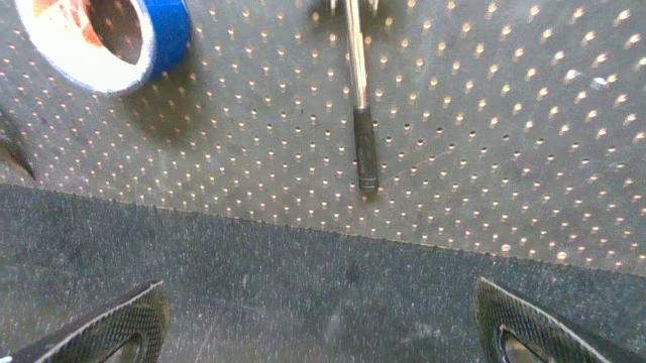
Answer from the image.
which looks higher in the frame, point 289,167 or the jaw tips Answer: In the frame, point 289,167 appears higher than the jaw tips.
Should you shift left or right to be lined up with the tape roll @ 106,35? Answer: Should be left.
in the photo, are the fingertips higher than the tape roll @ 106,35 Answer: No.
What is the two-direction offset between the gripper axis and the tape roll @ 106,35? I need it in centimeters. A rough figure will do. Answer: Move 18 centimeters left and 5 centimeters up.
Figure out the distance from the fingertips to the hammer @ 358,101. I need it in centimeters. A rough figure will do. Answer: The gap is 18 centimeters.
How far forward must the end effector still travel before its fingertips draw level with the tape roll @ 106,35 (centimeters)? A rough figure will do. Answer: 21 centimeters in the pointing direction.
